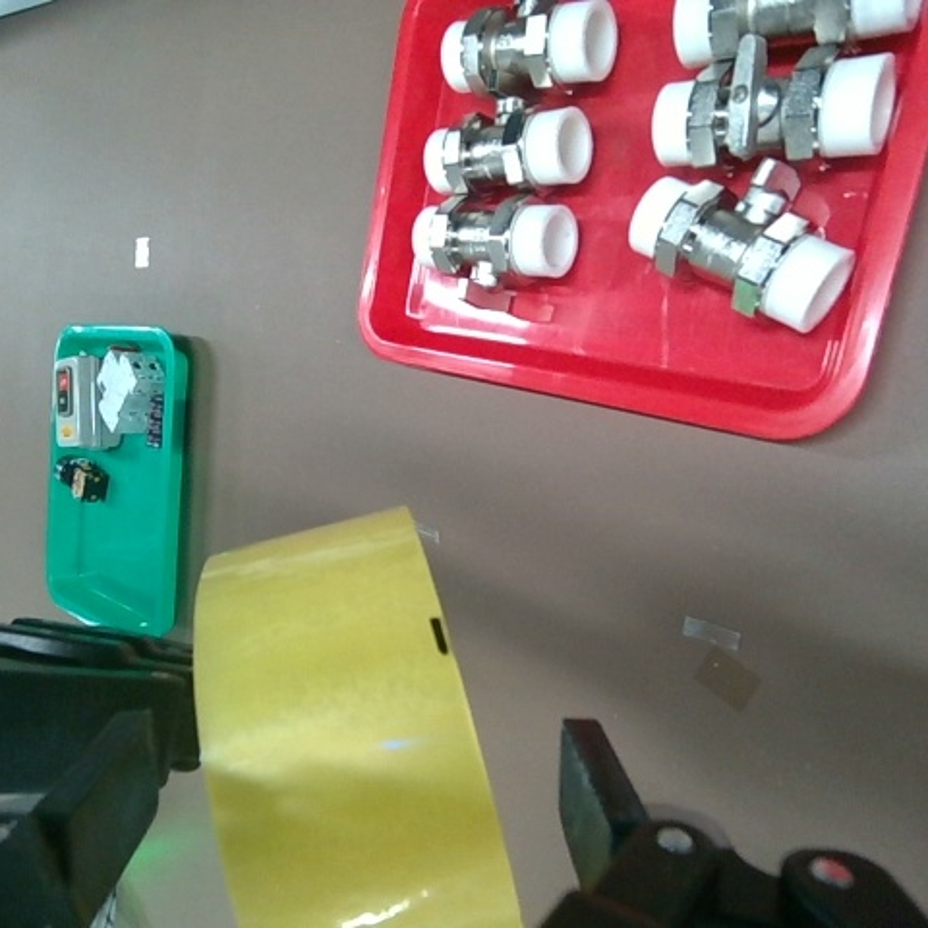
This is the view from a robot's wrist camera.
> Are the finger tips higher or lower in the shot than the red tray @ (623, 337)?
The finger tips are lower in the shot.
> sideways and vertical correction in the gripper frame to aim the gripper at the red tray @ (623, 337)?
Shift 13.6 cm to the right and 10.3 cm up.
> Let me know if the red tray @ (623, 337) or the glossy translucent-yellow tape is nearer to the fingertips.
Closest is the glossy translucent-yellow tape.
